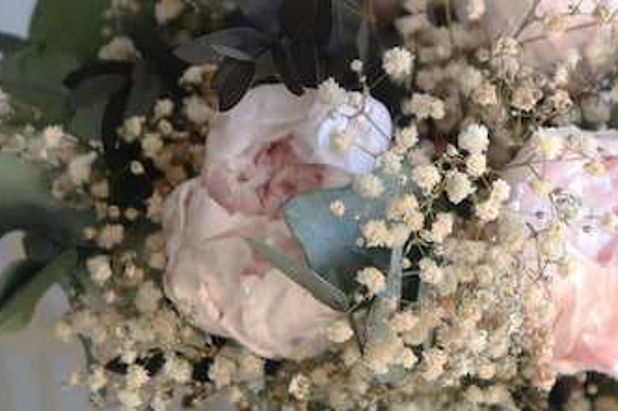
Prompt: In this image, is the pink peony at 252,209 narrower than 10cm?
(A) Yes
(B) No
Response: A

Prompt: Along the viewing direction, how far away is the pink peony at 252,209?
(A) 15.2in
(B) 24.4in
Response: B

